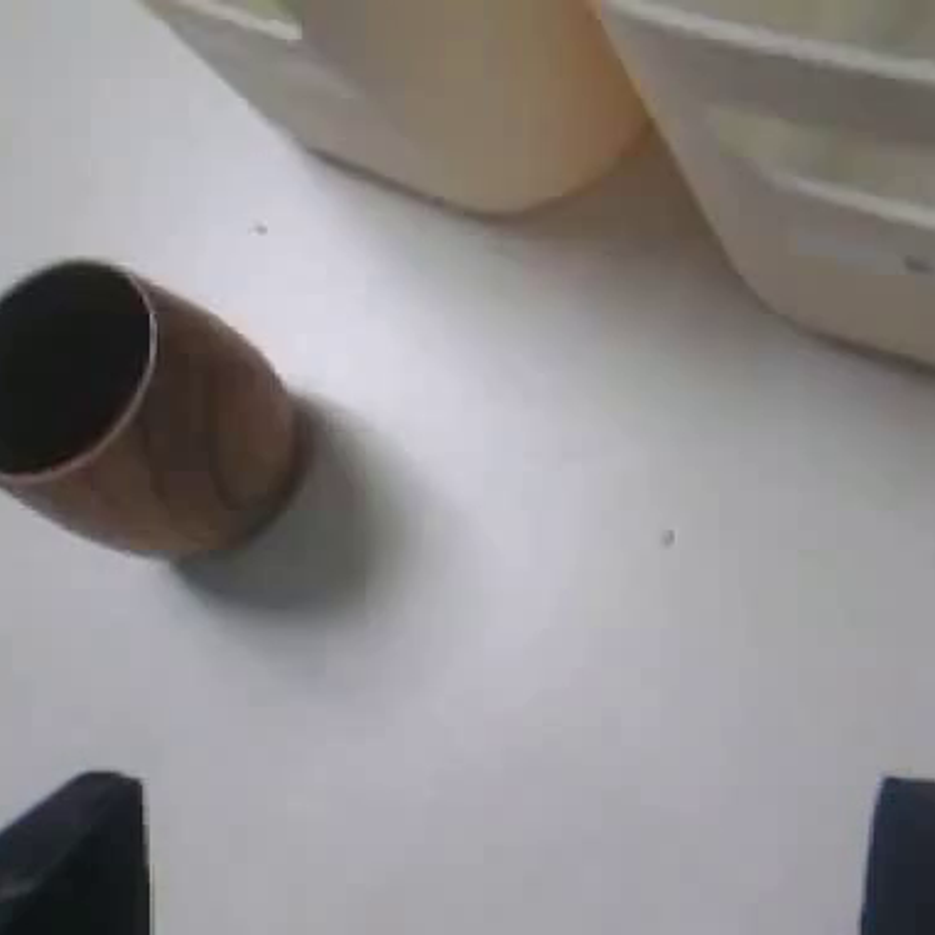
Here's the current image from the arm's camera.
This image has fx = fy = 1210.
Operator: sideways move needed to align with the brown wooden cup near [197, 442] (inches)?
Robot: left 3.2 inches
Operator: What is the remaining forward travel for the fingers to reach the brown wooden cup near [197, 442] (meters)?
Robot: 0.205 meters
